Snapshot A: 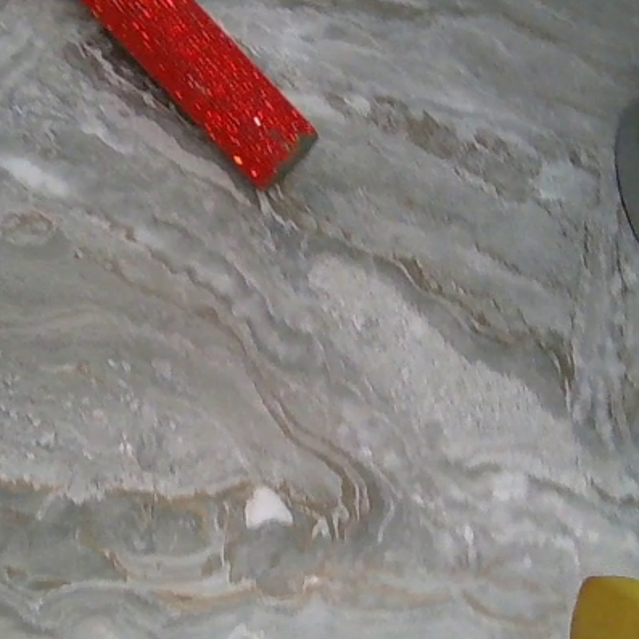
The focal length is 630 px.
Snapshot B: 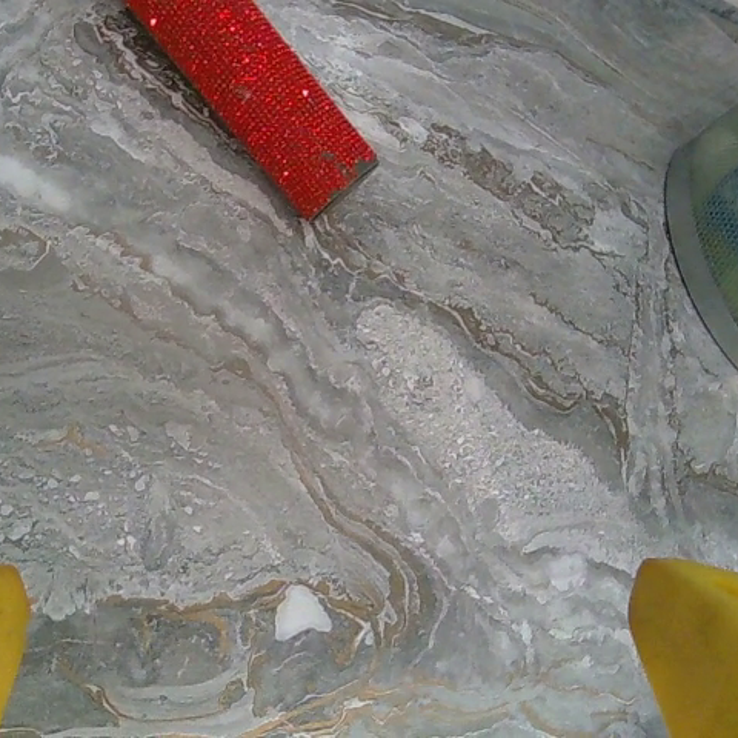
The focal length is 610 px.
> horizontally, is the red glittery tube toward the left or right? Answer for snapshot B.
left
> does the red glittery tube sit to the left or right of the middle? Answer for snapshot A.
left
